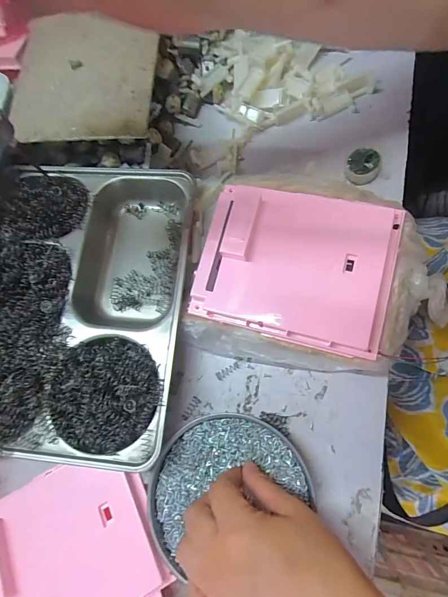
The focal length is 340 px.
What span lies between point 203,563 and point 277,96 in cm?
43.4

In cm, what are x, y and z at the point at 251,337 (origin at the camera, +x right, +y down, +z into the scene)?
(2.4, 3.4, 29.8)

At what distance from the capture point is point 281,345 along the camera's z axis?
11.43 inches

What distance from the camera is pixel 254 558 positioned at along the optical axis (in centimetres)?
20.1

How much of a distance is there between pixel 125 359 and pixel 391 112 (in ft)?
1.224

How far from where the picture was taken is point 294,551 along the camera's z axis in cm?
20.5

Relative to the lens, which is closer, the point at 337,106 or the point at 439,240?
the point at 337,106

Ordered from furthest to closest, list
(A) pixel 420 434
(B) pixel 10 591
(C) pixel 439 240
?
(C) pixel 439 240, (A) pixel 420 434, (B) pixel 10 591

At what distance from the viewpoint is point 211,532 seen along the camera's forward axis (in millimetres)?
230

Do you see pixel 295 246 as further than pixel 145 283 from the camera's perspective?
No

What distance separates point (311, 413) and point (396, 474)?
0.461 feet

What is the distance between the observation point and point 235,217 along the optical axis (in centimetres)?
28.9

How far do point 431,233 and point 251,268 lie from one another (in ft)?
0.892

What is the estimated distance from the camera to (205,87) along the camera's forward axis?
1.250 ft

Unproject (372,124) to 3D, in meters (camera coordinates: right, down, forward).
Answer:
(0.160, -0.187, 0.367)

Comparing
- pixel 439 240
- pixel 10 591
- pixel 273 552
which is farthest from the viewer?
pixel 439 240

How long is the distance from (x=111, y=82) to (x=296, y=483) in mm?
410

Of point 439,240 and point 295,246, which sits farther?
point 439,240

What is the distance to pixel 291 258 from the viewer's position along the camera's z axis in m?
0.286

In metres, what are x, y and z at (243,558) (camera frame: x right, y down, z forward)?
(0.012, 0.155, 0.204)

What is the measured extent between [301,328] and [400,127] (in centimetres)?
25.2

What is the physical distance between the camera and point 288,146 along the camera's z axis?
0.380m

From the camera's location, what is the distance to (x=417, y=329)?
353 mm
